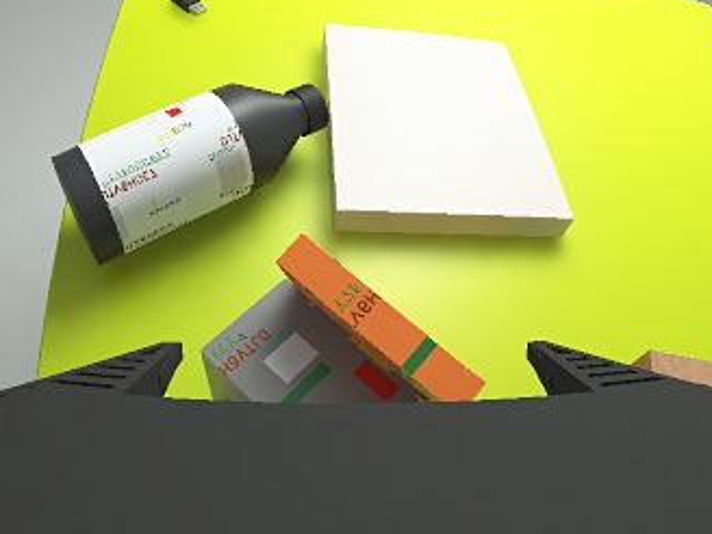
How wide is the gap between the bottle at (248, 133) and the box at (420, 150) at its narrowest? 0.6 centimetres
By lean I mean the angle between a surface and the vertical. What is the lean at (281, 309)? 90°
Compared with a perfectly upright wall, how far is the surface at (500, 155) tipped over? 90°
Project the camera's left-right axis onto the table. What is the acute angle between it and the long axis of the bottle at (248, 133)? 38°
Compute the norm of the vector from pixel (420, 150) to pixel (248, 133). 11.3 centimetres
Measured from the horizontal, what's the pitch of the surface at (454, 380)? 21°
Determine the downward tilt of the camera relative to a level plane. 57°
